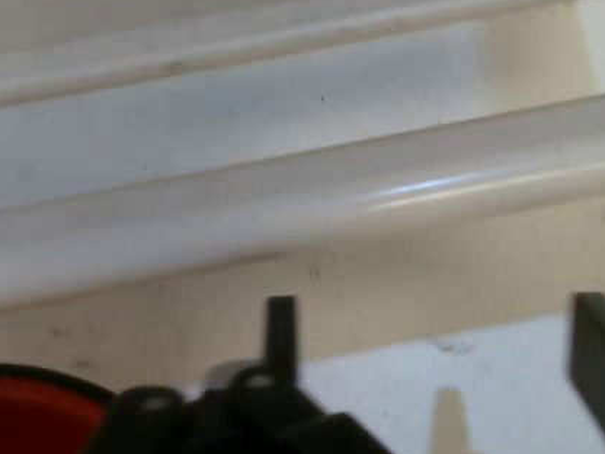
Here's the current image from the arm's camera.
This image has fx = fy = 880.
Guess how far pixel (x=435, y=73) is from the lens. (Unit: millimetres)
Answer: The depth is 328 mm.
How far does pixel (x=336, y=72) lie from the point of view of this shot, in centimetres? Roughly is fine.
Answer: Depth: 33 cm.
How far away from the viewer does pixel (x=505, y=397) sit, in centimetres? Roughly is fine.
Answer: Around 31 cm.
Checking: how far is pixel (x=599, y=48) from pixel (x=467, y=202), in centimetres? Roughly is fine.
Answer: Roughly 17 cm.
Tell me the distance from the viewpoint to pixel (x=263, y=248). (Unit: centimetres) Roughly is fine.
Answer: The depth is 20 cm.
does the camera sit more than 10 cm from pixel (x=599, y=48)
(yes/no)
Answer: yes
